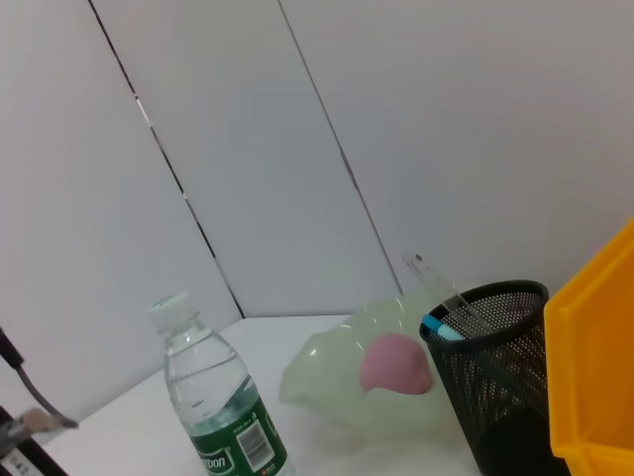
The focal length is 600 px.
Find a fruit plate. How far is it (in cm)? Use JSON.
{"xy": [326, 382], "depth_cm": 57.0}
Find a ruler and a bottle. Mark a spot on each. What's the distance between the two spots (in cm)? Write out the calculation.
Ruler: pixel (433, 278), depth ≈ 41.0 cm
Bottle: pixel (221, 408), depth ≈ 43.0 cm
Gap across the image ≈ 17.5 cm
Depth gap = 43.0 - 41.0 = 2.0 cm
Straight-line distance = √(gap across the image² + depth gap²) = √(17.5² + 2.0²) = 17.6 cm
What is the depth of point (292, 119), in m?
0.74
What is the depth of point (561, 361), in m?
0.30
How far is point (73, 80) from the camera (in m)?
0.91
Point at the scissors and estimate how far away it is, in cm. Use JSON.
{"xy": [439, 325], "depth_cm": 36.9}
